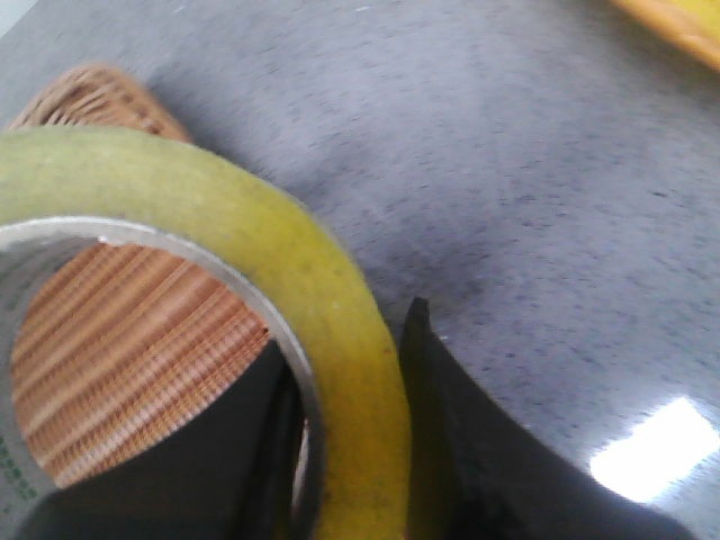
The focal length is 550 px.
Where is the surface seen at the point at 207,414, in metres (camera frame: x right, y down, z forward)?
(-0.023, 0.025, 0.082)

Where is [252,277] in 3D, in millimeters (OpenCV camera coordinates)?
(-19, 6, 95)

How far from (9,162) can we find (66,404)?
0.285 meters

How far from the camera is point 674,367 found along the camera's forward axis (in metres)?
0.251

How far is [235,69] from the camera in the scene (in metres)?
0.358

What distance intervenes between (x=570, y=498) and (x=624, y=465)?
0.716 feet

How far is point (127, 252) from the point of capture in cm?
33.7

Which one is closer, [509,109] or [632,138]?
[632,138]

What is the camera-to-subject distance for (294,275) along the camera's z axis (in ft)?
0.318

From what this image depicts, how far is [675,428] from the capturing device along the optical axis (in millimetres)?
246

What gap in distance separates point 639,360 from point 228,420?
231 mm

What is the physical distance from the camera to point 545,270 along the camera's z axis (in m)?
0.276

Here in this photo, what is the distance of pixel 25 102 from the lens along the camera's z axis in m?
0.407

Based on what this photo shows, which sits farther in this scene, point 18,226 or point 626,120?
point 626,120

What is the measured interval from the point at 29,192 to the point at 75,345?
0.921ft

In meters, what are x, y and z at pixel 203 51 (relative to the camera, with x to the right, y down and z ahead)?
(-0.105, -0.129, 0.368)

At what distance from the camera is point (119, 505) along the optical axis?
0.191 ft

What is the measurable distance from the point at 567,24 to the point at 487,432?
0.277 metres

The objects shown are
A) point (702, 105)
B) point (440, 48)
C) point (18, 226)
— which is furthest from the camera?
point (440, 48)

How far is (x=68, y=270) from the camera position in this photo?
1.141 ft

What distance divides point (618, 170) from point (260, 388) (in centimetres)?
24.2

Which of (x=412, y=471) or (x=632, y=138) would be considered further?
(x=632, y=138)

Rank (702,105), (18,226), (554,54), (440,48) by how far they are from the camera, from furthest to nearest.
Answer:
(440,48)
(554,54)
(702,105)
(18,226)
